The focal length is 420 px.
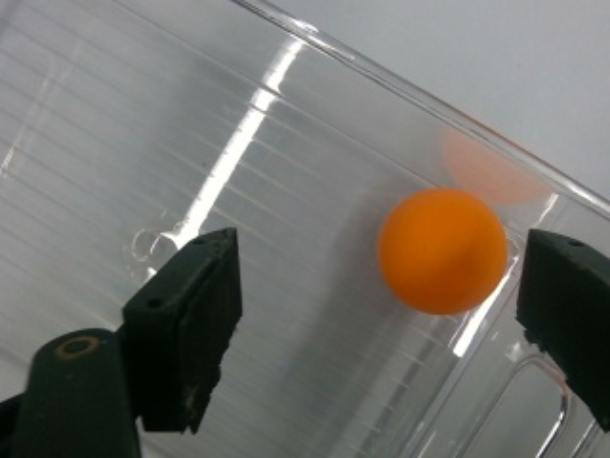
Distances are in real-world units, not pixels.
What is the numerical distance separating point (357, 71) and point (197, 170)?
76 mm

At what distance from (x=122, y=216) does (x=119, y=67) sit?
6.1 centimetres

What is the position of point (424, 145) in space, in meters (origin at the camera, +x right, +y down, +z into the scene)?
(0.047, -0.033, 0.159)

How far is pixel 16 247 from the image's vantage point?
0.188m

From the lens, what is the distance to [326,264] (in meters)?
0.166

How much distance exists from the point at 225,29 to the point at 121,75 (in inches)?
1.86

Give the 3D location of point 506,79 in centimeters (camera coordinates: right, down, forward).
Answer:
(7.8, -5.8, 15.3)

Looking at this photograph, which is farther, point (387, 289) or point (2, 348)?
point (2, 348)

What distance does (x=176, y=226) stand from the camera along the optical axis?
0.575 ft

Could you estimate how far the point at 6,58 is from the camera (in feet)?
0.609

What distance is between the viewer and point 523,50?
0.151m

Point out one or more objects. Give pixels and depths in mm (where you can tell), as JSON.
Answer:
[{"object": "clear plastic tray", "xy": [134, 144]}, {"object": "orange ball", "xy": [441, 250], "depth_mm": 122}]

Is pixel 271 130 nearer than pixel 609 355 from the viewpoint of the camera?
No

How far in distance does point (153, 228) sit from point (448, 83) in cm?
13.2

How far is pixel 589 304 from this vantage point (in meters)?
0.073

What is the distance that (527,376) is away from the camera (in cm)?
15.6

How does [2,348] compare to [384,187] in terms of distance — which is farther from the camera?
[2,348]

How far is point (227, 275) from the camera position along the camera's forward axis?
0.309ft
